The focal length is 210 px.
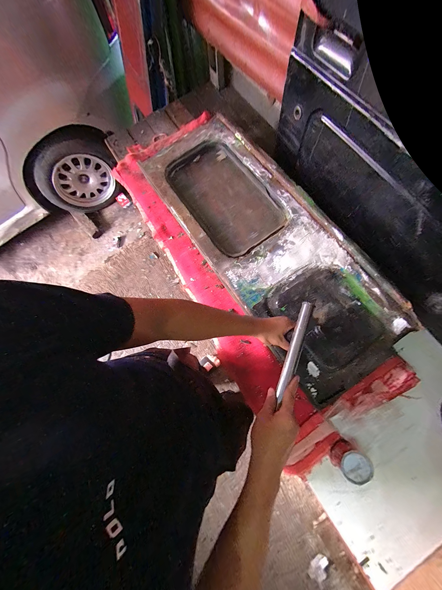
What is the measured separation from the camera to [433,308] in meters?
0.545

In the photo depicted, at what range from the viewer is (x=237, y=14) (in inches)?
26.58

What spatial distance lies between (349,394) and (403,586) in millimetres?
422

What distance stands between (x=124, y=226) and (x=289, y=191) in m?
1.418

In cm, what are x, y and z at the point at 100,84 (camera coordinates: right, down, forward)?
(-69.2, -120.5, 117.6)

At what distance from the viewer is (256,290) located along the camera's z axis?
624 millimetres

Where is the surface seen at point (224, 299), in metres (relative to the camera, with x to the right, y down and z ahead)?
(0.013, 0.016, 0.682)

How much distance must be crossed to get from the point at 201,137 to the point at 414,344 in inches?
39.43

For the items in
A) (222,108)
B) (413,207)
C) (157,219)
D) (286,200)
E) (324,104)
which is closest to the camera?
(413,207)

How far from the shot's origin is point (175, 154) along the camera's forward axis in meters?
0.754

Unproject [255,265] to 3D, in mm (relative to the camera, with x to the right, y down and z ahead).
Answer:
(109, -92, 641)

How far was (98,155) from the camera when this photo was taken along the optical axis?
1396 mm

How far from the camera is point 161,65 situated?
2.772ft

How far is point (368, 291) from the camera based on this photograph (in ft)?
1.945

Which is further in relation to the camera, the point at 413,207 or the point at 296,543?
the point at 296,543

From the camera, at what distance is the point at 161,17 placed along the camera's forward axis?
75.5cm

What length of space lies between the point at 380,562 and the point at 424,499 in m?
0.187

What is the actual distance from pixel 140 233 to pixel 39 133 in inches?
28.13

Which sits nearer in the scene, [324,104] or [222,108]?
[324,104]

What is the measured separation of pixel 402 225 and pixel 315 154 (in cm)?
32.5

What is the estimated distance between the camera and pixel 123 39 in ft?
3.093

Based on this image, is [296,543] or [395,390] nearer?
[395,390]

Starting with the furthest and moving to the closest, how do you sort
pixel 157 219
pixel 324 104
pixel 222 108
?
pixel 222 108
pixel 157 219
pixel 324 104
